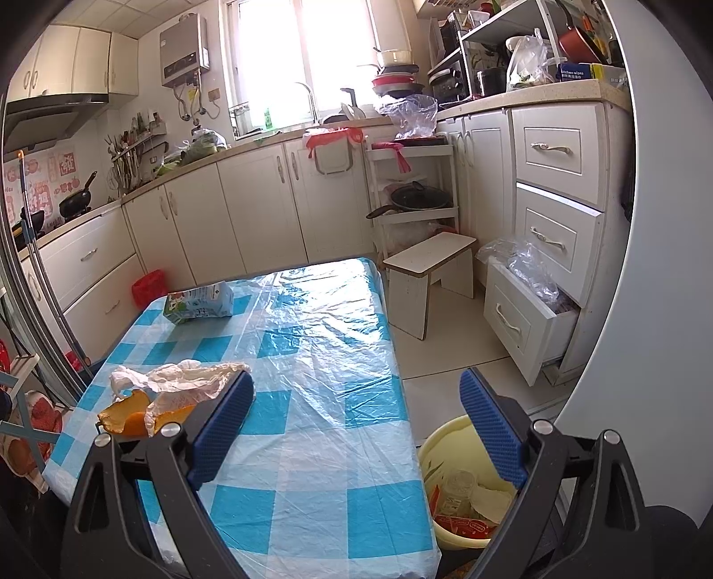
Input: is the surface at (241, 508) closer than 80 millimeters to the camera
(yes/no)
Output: no
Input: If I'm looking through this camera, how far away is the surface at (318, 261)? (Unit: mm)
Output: ~1468 millimeters
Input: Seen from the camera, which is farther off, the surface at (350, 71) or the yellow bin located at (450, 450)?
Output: the surface at (350, 71)
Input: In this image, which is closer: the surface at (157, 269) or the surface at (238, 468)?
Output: the surface at (238, 468)
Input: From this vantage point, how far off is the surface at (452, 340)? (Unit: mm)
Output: ~903 millimeters
